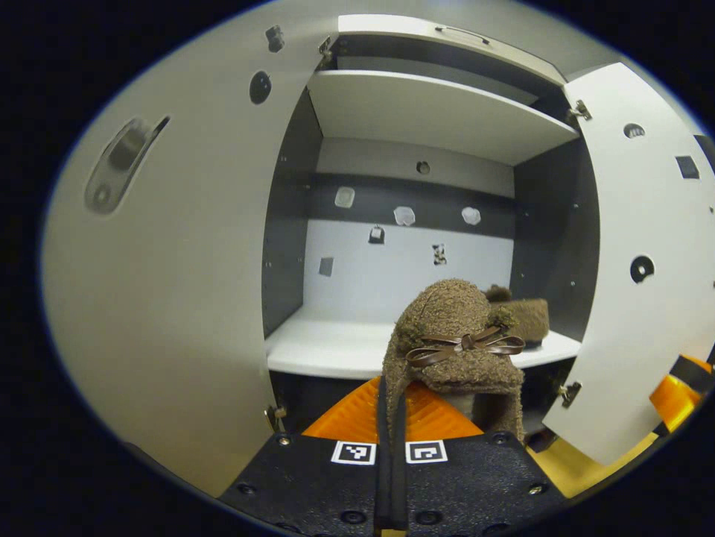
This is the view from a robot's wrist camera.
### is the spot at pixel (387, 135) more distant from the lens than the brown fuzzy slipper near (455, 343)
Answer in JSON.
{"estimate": true}

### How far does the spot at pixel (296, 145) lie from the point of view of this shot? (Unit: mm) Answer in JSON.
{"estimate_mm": 309}

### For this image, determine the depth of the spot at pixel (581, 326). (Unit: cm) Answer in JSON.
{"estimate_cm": 23.8}

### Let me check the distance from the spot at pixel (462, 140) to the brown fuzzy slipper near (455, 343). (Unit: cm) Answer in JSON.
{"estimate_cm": 48.1}

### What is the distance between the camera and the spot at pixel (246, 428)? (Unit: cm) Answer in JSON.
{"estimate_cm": 15.1}

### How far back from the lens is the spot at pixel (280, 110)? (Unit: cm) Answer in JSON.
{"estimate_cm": 17.7}

